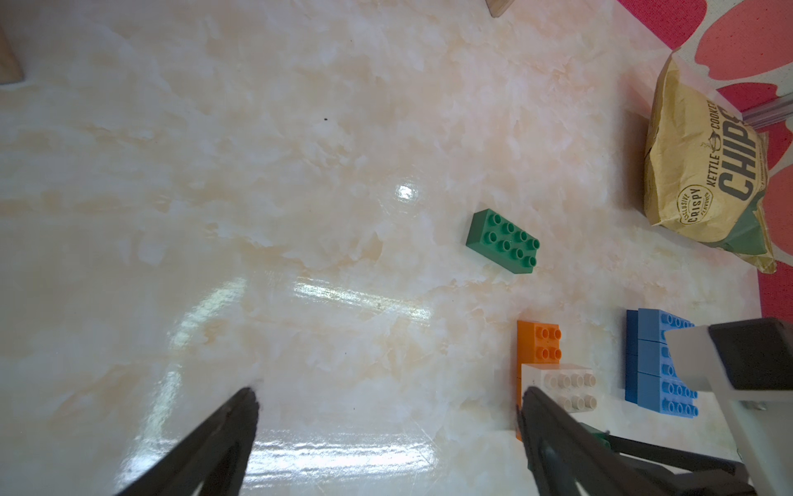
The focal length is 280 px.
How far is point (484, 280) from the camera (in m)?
0.25
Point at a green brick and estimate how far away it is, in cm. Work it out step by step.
Position in the image: (499, 240)
Opposite edges: (471, 223), (536, 261)
Span in the image = √((536 − 471)² + (261 − 223)²) = 75 px
True span ≈ 6.8 cm
Depth = focal length × true span / span in the image = 280 × 6.8 / 75 = 25.4 cm
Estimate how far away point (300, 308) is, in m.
0.19
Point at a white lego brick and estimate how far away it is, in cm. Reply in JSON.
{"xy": [566, 381], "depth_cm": 22.1}
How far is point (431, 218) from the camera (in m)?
0.24
